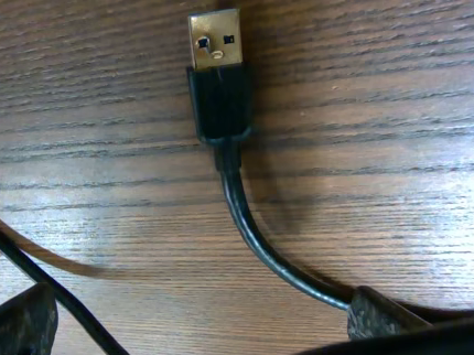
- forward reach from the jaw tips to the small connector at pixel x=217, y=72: 1.9 cm
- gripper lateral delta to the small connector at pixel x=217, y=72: right 0.4 cm
